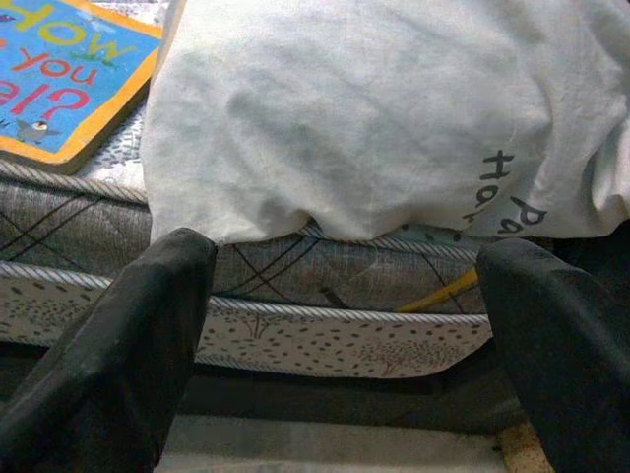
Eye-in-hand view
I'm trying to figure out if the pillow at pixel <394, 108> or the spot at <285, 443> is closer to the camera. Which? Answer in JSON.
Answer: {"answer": "pillow at pixel <394, 108>"}
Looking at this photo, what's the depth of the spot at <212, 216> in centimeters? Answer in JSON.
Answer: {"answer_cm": 23.9}
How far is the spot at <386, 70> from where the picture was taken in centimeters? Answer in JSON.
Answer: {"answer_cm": 21.3}
